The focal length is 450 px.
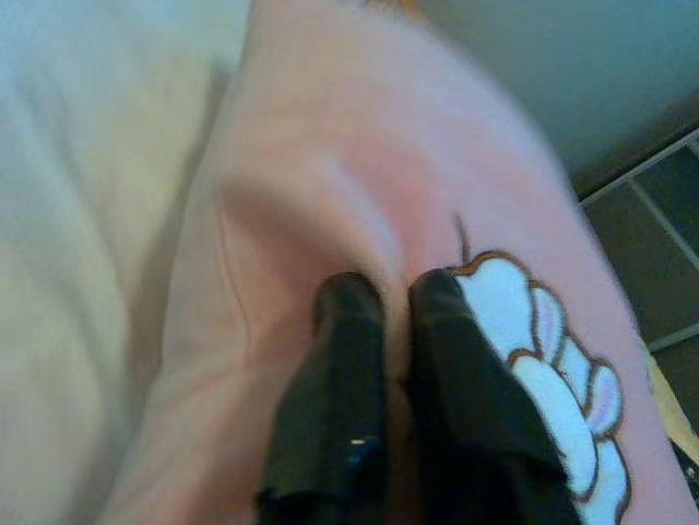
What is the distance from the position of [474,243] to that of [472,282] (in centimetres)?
1.6

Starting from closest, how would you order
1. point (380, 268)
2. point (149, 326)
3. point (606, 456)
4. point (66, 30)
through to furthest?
1. point (380, 268)
2. point (606, 456)
3. point (149, 326)
4. point (66, 30)

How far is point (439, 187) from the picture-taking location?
134 millimetres

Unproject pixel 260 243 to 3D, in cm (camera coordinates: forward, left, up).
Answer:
(11.8, 2.4, 0.5)

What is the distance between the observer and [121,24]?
0.30 metres

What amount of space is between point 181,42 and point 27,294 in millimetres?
250

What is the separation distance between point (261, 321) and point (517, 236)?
0.09 meters

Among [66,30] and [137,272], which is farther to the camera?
[66,30]

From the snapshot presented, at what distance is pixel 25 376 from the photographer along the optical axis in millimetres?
156

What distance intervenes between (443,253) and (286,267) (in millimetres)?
42

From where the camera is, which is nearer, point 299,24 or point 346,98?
point 346,98

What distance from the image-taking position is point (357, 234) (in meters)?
0.10

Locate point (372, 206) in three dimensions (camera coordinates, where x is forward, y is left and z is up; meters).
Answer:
(0.116, -0.005, 0.015)

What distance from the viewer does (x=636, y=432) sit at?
13.8 cm

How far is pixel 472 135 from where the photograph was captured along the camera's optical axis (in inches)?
6.65

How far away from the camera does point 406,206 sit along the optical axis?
0.12 metres

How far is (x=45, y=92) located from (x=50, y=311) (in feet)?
0.40

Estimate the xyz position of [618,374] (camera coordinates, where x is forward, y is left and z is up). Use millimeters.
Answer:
(144, -87, -36)

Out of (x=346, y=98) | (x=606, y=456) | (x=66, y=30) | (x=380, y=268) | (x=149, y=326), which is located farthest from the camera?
(x=66, y=30)

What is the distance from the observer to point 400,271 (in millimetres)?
97

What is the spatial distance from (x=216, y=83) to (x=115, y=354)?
242 mm

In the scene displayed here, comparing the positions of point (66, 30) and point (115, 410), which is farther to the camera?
point (66, 30)

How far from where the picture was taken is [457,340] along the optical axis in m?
0.07
